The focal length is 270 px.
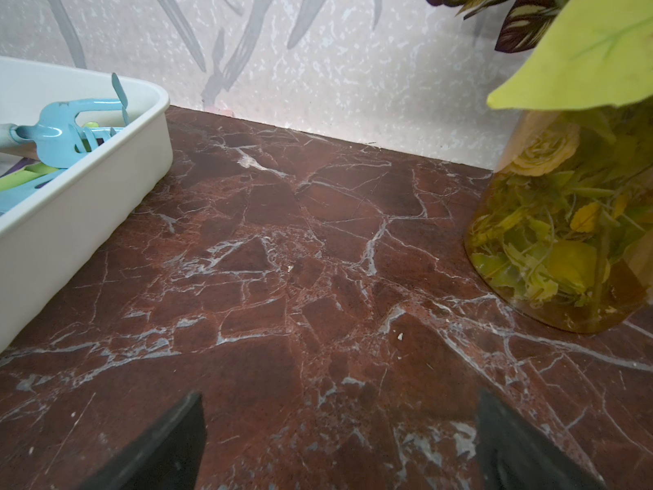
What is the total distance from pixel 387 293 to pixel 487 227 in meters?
0.120

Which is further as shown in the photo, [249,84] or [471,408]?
[249,84]

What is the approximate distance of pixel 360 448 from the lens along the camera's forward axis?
0.506 feet

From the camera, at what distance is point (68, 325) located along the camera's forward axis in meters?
0.187

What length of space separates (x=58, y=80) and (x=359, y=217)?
33.1 cm

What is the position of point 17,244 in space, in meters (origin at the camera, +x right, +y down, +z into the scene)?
(-0.170, 0.000, 0.159)

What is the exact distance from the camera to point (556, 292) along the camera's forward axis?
0.685 feet

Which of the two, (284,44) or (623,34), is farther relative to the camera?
(284,44)

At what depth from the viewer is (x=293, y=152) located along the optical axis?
0.367 m

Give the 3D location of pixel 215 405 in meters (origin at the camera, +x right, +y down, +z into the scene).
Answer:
(-0.064, 0.088, 0.163)

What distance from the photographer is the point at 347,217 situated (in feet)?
0.946

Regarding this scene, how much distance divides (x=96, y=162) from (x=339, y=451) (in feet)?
0.763

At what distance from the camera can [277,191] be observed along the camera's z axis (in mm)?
306

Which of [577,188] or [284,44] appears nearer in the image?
[577,188]

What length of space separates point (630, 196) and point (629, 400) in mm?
135

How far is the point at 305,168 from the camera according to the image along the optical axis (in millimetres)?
344

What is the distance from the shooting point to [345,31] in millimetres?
358

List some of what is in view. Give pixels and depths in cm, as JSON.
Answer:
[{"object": "box", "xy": [60, 237], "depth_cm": 18.3}]
